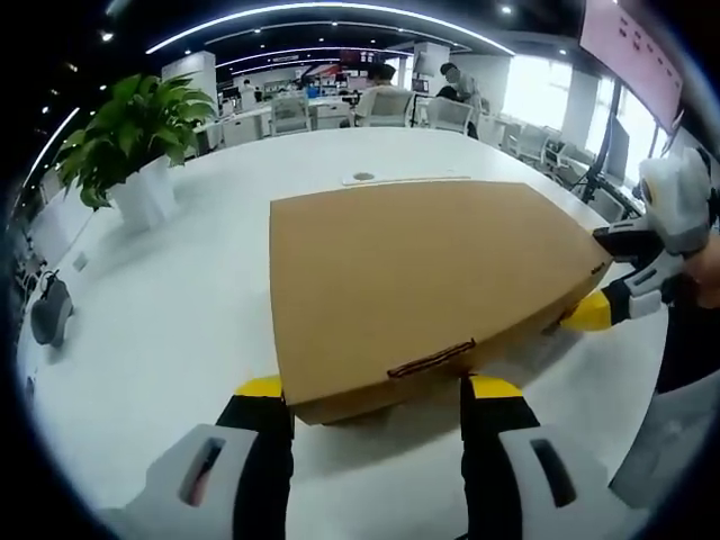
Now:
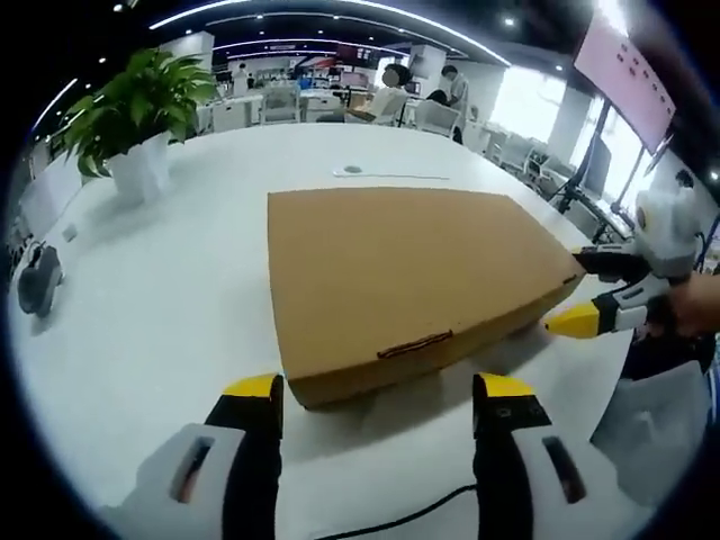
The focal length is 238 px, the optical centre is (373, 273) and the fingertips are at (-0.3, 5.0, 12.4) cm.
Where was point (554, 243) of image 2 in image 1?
[580, 232]
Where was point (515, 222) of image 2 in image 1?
[536, 211]
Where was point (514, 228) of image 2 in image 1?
[535, 219]
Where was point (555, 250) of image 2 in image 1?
[581, 239]
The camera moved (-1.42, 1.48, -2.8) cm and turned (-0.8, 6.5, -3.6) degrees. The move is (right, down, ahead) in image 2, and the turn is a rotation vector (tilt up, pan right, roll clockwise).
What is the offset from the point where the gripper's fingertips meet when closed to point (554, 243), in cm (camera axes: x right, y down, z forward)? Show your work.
Match in image 1: (580, 232)
Lens distortion: too large to triangulate
Depth by eye ≈ 20.9 cm
Right of the camera ≈ 20.2 cm
Down from the camera ≈ -3.4 cm
Offset = (right, down, depth) - fingertips = (20.2, -3.4, 20.9) - (-0.3, 5.0, 12.4) = (20.5, -8.4, 8.5) cm
If I closed now, would that point be between the fingertips? no
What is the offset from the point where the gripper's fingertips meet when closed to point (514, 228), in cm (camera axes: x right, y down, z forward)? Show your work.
Match in image 1: (535, 219)
Lens distortion: too large to triangulate
Depth by eye ≈ 20.8 cm
Right of the camera ≈ 14.3 cm
Down from the camera ≈ -4.5 cm
Offset = (right, down, depth) - fingertips = (14.3, -4.5, 20.8) - (-0.3, 5.0, 12.4) = (14.6, -9.5, 8.4) cm
If I closed now, would that point be between the fingertips? no
